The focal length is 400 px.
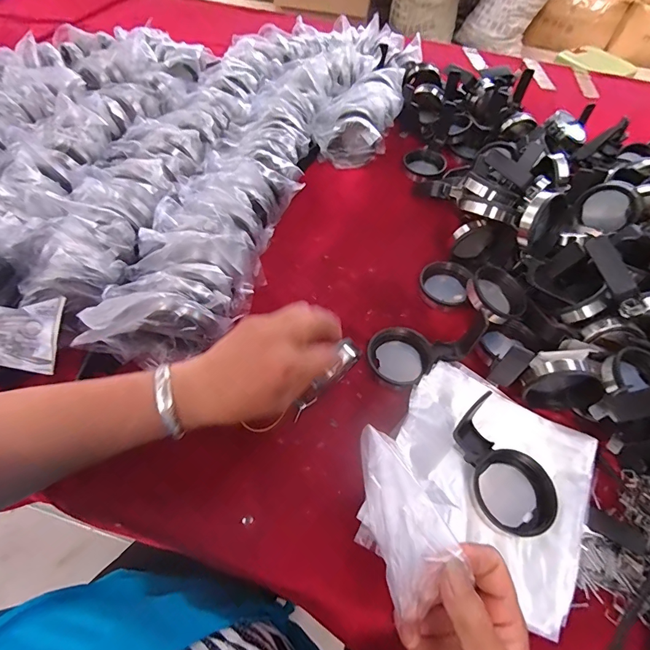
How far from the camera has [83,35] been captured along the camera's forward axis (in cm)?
78.1

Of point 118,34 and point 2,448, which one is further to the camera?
point 118,34

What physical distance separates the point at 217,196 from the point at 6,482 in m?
0.342

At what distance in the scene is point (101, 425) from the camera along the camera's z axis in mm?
294

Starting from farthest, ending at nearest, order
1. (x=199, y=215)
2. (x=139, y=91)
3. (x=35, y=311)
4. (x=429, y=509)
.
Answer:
(x=139, y=91) > (x=199, y=215) > (x=35, y=311) > (x=429, y=509)

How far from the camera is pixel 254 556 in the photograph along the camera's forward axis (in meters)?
0.345

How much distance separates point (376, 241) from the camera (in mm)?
582

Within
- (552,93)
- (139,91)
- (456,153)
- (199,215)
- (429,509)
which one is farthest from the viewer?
(552,93)

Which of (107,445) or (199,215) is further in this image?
(199,215)

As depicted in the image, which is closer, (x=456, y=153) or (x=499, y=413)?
(x=499, y=413)

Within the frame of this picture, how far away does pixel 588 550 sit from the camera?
0.354 meters

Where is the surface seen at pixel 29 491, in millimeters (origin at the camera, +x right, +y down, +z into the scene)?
(-219, 123, 297)

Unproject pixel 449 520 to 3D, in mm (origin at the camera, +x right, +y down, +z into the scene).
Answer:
(109, 171, 352)

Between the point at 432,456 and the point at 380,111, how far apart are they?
55.9cm

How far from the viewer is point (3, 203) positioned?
477 millimetres

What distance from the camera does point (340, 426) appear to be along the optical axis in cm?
41.0

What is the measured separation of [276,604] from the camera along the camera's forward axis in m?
0.459

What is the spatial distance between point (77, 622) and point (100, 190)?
1.438 feet

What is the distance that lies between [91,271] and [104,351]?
9.5cm

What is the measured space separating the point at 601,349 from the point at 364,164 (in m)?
0.456

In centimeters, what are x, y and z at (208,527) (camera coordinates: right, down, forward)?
(-10.2, 17.7, 35.2)

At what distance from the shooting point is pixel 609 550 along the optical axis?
35.6cm

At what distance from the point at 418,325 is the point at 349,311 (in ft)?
0.282
